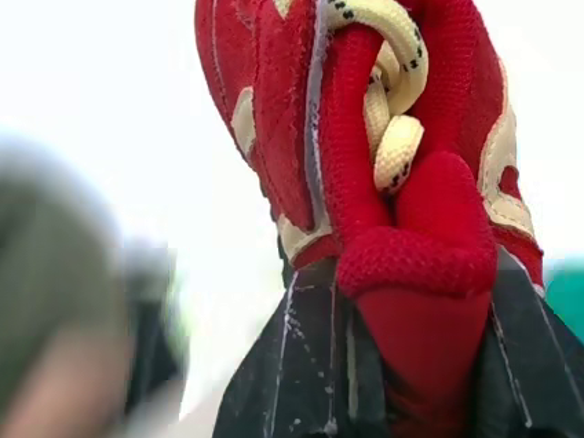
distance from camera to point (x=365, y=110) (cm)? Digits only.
7.3
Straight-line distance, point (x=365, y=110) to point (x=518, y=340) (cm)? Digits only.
3.5
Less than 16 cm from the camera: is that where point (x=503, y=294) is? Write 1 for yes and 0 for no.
1
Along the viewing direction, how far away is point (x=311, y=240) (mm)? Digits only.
79
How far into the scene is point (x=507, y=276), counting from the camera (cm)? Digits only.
6.8
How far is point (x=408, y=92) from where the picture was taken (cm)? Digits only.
7.3
